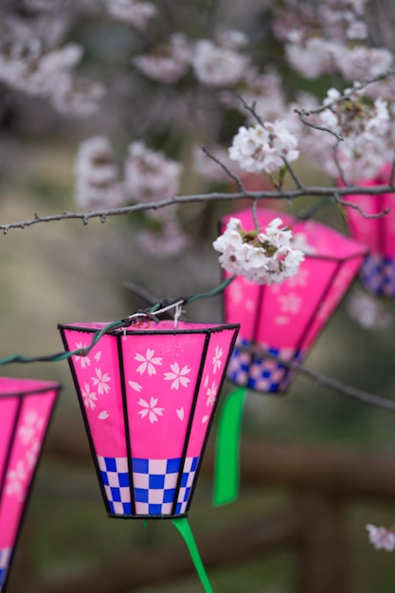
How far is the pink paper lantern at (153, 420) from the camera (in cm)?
343.7
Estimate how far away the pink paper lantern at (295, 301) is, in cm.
396.9
